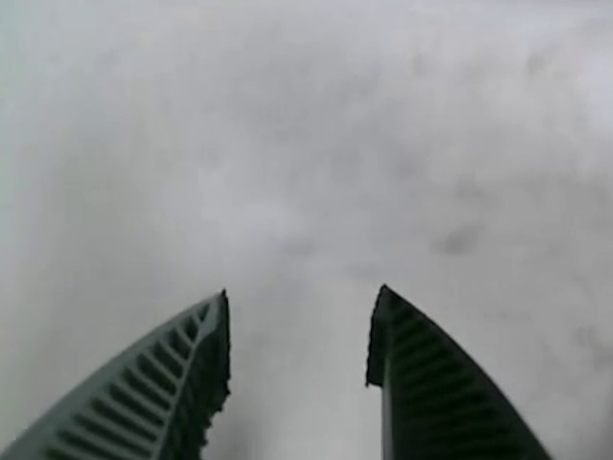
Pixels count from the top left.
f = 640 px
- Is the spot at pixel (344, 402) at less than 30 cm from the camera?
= Yep.
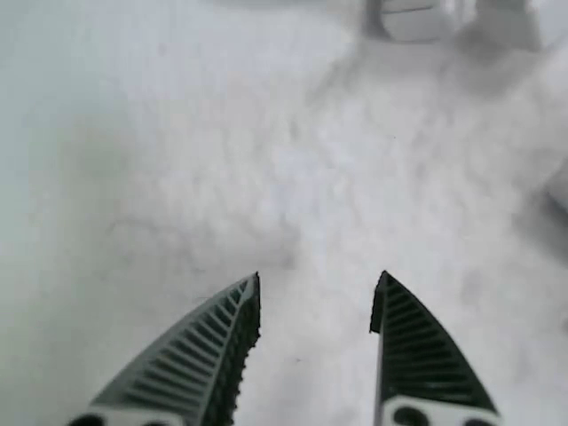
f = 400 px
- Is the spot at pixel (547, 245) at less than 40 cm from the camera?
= Yep.
